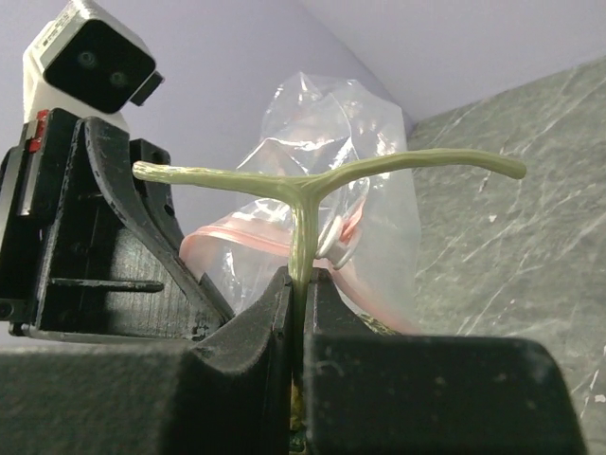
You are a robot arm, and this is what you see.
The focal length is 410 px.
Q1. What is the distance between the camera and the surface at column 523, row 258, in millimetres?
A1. 443 mm

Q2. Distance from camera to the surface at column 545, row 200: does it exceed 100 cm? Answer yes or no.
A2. no

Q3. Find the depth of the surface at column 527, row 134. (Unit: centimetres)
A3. 56.5 cm

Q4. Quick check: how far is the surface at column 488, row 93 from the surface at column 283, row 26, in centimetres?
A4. 40.0 cm

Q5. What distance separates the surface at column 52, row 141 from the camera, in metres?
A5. 0.185 m

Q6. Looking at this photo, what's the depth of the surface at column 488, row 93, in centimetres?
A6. 70.9 cm

